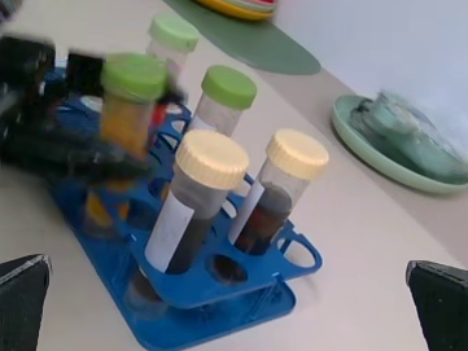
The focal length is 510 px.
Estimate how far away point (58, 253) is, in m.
0.32
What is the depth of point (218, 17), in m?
0.82
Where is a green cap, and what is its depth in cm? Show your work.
Pixel: (224, 84)
Edge pixels: (205, 75), (253, 99)
Span in the image = sqrt((253 - 205)**2 + (99 - 75)**2) = 54 px
True span ~ 3.4 cm
Depth = focal length * true span / span in the image = 510 * 3.4 / 54 = 32.1 cm
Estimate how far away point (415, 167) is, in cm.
61.2
